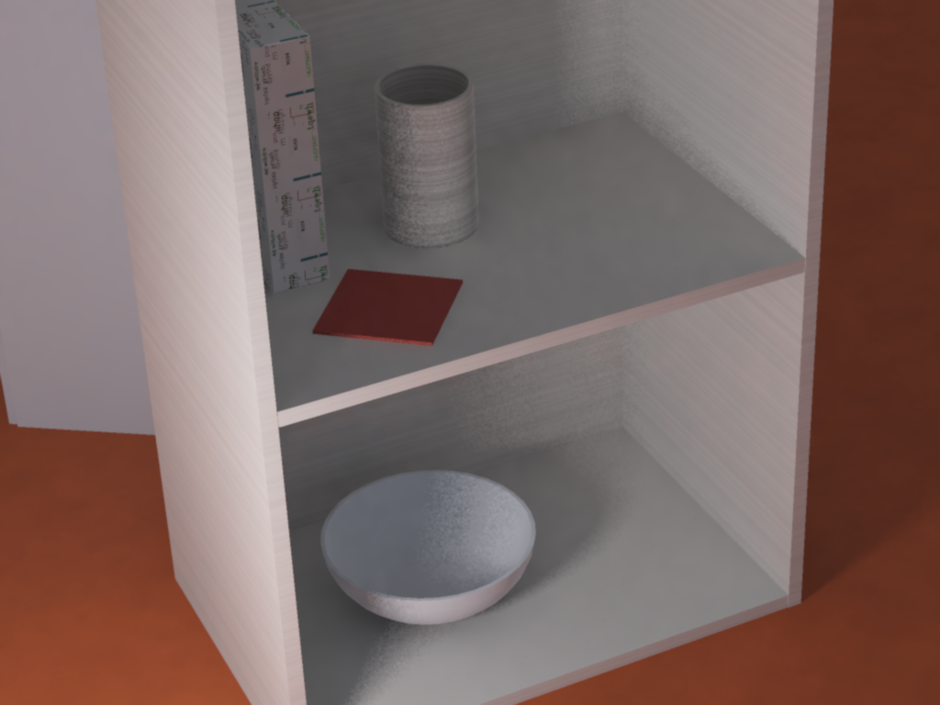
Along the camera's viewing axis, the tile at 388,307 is 4.8 ft out.
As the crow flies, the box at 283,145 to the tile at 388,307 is 0.4 ft.
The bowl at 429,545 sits 5.7 ft from the camera.
